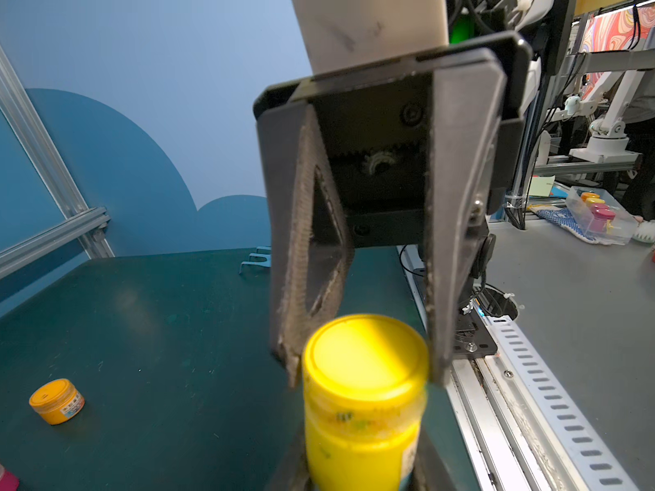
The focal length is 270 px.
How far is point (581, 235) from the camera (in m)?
0.594
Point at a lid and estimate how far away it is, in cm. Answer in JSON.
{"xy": [364, 355], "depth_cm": 6.5}
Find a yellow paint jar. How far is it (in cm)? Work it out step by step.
Position in the image: (56, 401)
Edges: (44, 385), (70, 418)
Apparent span = √((70 - 44)² + (418 - 385)²) = 42 px
Physical span ≈ 4.3 cm
Distance = focal length · physical span / apparent span = 270 · 4.3 / 42 = 27.6 cm
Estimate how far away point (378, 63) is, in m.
0.100
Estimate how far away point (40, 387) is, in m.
0.334
